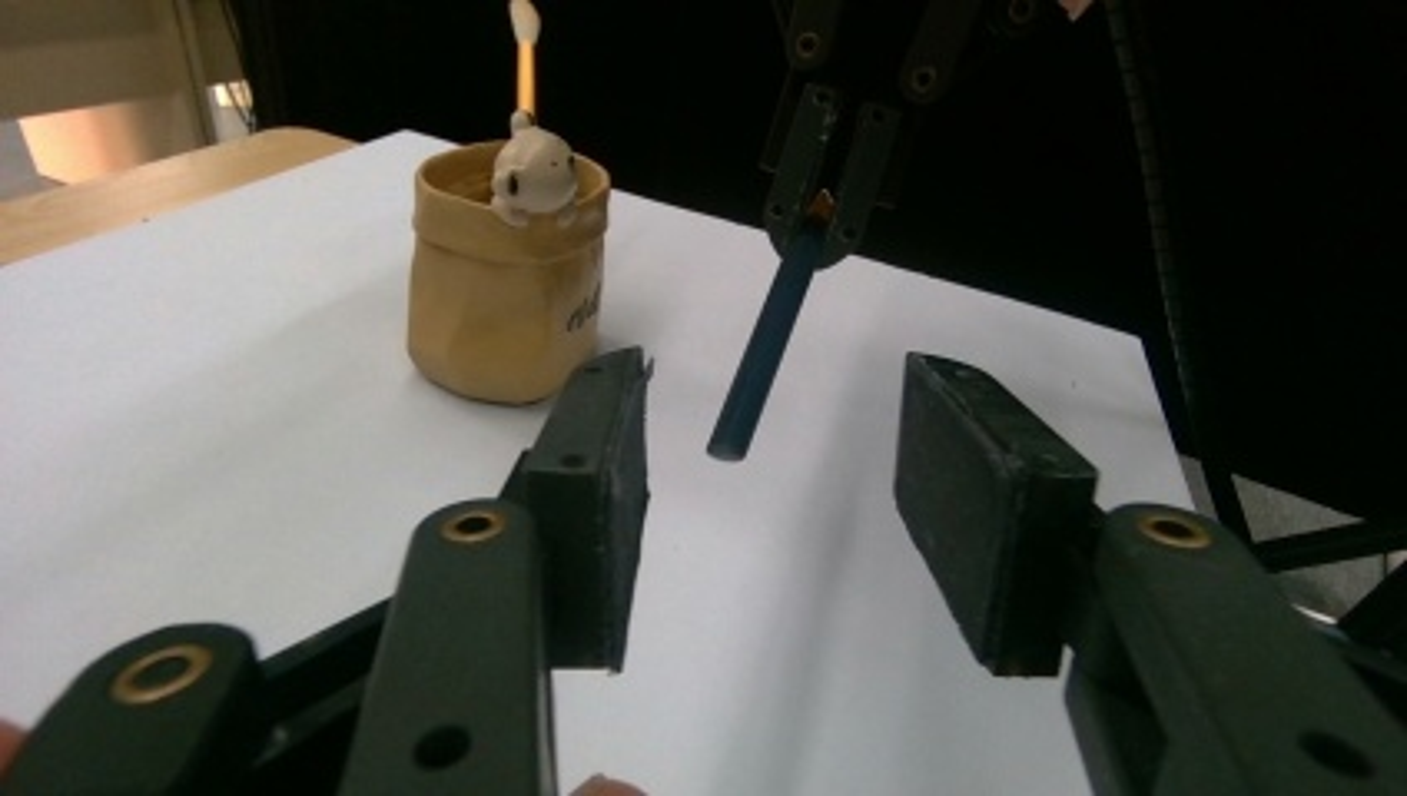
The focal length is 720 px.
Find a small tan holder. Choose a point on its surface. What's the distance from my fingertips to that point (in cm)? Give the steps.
Where the fingertips would meet: pixel (764, 445), depth ≈ 11.4 cm
Small tan holder: pixel (506, 280), depth ≈ 24.9 cm
Ahead = object depth - fingertip depth = 24.9 - 11.4 = 13.5 cm
Right of the fingertips ≈ -7.8 cm
Down from the fingertips ≈ -4.8 cm
Distance = √(ahead² + right² + down²) = √(13.5² + (-7.8)² + (-4.8)²) = 16.3 cm
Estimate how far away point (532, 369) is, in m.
0.268
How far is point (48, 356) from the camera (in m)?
0.260
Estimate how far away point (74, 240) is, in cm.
36.1
